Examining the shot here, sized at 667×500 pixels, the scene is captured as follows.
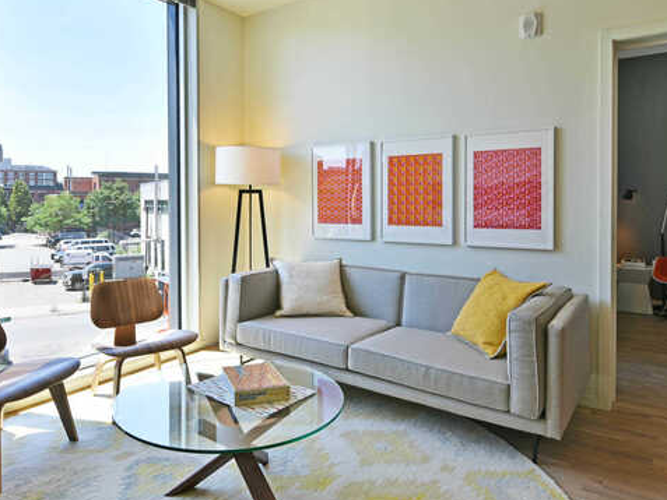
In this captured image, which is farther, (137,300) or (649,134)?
(649,134)

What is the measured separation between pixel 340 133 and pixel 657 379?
2.81m

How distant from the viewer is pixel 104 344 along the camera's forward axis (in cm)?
324

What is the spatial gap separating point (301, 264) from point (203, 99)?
158 centimetres

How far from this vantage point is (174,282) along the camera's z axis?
4.20m

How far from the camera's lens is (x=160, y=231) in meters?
4.06

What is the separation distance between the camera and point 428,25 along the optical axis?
3.69 m

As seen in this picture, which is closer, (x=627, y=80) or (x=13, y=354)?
(x=13, y=354)

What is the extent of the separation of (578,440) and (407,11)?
9.50 ft

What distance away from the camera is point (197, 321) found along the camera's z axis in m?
4.28

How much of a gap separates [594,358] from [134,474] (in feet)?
8.59

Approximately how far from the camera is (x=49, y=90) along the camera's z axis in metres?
3.25

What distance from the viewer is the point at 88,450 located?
2513 millimetres

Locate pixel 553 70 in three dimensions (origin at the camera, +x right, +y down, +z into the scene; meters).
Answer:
(1.29, -1.06, 3.28)

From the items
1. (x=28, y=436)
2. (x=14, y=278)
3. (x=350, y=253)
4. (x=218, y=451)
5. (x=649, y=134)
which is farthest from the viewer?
(x=649, y=134)

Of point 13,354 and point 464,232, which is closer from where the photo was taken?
point 13,354

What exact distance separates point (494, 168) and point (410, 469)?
196 centimetres

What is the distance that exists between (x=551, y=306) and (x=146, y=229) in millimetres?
2809

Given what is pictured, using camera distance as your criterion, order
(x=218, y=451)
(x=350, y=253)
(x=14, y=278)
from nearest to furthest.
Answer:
(x=218, y=451)
(x=14, y=278)
(x=350, y=253)

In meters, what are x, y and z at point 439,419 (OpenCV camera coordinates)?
(0.59, 0.95, 3.00)

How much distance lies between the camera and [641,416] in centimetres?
311

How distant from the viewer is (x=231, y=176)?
3.99 metres

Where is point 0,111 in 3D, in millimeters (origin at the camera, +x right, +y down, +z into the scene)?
(-1949, -816, 2995)
